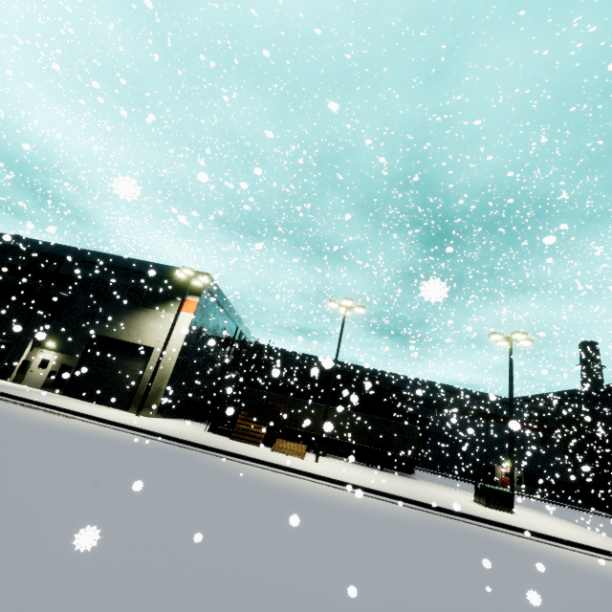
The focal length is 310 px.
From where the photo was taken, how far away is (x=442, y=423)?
40.0 m

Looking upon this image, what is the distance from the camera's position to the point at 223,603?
362cm

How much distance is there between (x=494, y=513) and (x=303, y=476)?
9.68 metres

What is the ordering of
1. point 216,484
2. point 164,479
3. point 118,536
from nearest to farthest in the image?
point 118,536 → point 164,479 → point 216,484

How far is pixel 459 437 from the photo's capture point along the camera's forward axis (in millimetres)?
39281

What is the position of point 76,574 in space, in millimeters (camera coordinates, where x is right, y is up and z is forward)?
(-2636, -3075, 3508)

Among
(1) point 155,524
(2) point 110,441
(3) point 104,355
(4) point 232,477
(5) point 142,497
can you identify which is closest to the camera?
(1) point 155,524

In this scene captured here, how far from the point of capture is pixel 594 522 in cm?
2505

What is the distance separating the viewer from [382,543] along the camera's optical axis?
283 inches

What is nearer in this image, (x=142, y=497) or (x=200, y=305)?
(x=142, y=497)

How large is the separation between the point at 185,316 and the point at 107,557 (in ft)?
65.5

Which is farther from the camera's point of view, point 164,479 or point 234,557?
point 164,479

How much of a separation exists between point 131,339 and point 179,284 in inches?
208

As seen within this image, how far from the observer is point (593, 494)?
119 feet

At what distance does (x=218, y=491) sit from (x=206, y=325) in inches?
748

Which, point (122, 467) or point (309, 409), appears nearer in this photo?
point (122, 467)

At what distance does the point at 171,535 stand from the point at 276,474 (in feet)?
26.6

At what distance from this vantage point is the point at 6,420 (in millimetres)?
10445

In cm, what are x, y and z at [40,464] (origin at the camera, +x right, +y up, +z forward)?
(-602, -359, 694)

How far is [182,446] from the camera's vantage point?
44.1 ft

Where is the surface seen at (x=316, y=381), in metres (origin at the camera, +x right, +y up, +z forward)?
(1.23, -8.39, 34.22)

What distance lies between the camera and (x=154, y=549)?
14.7ft

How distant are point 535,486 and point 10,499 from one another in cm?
4964
